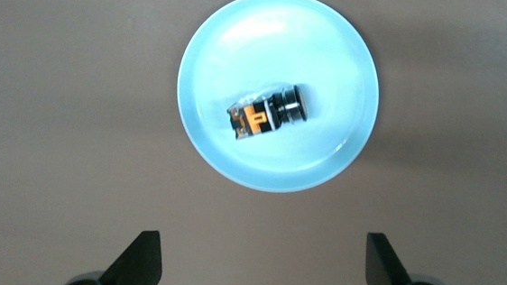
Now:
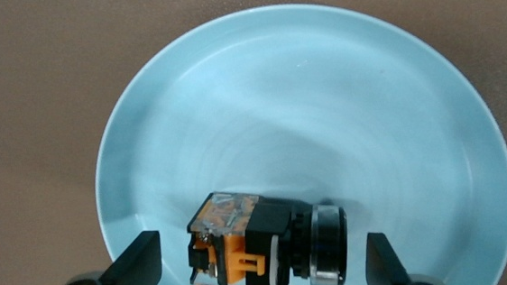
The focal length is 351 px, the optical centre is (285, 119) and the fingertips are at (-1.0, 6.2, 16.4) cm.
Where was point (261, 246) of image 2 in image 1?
[261, 107]
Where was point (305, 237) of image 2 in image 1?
[280, 99]
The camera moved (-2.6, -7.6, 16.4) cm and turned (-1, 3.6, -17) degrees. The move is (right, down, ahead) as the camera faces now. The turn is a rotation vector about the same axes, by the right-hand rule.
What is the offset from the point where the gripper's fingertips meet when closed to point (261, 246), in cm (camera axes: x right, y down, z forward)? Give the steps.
Same point in image 1: (261, 107)
Lens distortion: small
With the camera's turn undone = (261, 107) rotated by (1, -3.6, 17) degrees = (245, 91)
Shift in y = 91 - 246 = -155 px
Pixels from centre = 91 - 119 = -28 px
Depth = (focal length · move down - pixels from centre · move ahead) / shift = (351 · (-7.6) - (-28) · 16.4) / (-155) = (-2667.6 - (-459.2)) / (-155) = -2208.4 / (-155) = 14.2 cm
Right of the camera = (x - centre x) · depth / focal length = (261 - 285) · 14.2 / 351 = -1.0 cm
Down from the camera = (y - centre y) · depth / focal length = (246 - 119) · 14.2 / 351 = 5.1 cm
Offset = (right, down, depth) - fingertips = (-1.0, 5.1, 14.2) - (-1.0, 6.2, 16.4) = (0.0, -1.1, -2.2) cm
If I closed now, would that point be between the fingertips? maybe
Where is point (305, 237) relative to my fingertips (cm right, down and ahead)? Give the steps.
Same point in image 1: (280, 99)
Lens distortion: small
With the camera's turn undone = (280, 99) rotated by (1, -3.6, 17) degrees = (265, 89)
Shift in y = 89 - 237 = -148 px
Pixels from centre = 89 - 119 = -30 px
Depth = (focal length · move down - pixels from centre · move ahead) / shift = (351 · (-7.6) - (-30) · 16.4) / (-148) = (-2667.6 - (-492)) / (-148) = -2175.6 / (-148) = 14.7 cm
Right of the camera = (x - centre x) · depth / focal length = (305 - 285) · 14.7 / 351 = 0.8 cm
Down from the camera = (y - centre y) · depth / focal length = (237 - 119) · 14.7 / 351 = 4.9 cm
Offset = (right, down, depth) - fingertips = (0.8, 4.9, 14.7) - (-1.0, 6.2, 16.4) = (1.8, -1.3, -1.7) cm
If I closed now, would that point be between the fingertips? maybe
